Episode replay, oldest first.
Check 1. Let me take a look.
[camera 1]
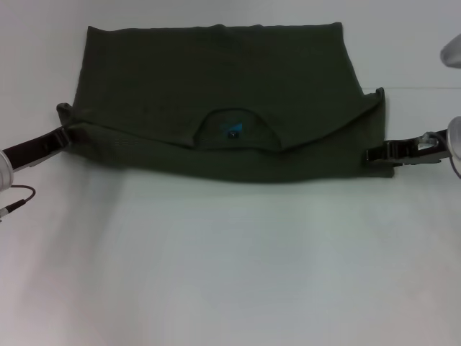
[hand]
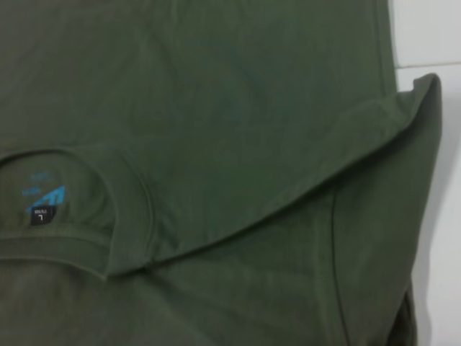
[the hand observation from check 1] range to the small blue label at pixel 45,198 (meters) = 0.32
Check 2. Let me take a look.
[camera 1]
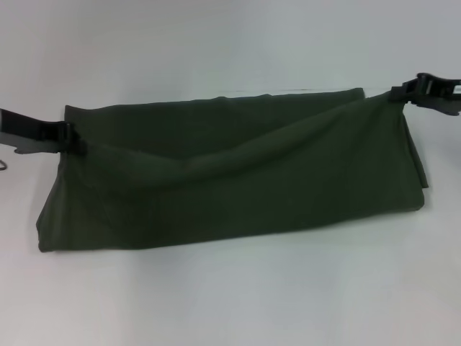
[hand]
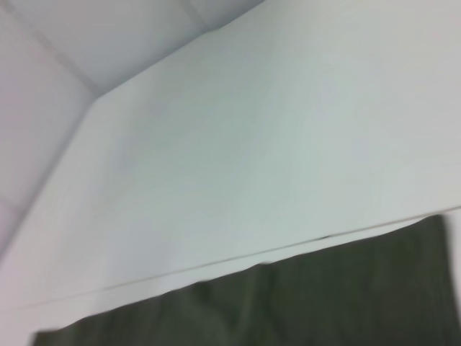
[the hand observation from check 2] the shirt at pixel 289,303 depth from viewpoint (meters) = 0.37
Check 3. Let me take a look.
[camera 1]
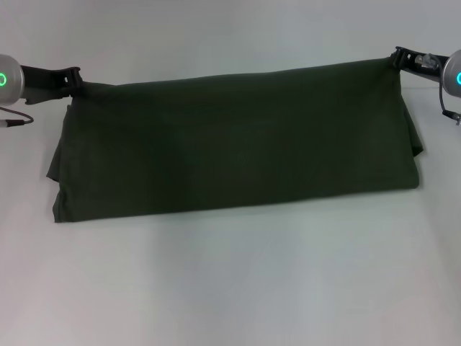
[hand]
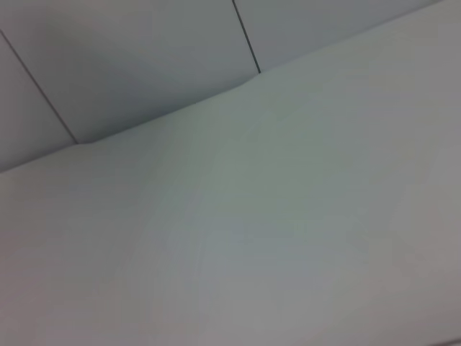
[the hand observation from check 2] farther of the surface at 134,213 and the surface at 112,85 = surface at 112,85
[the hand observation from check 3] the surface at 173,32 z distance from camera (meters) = 0.78
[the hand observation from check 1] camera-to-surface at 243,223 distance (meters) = 0.26
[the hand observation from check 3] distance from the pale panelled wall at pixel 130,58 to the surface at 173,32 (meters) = 0.10
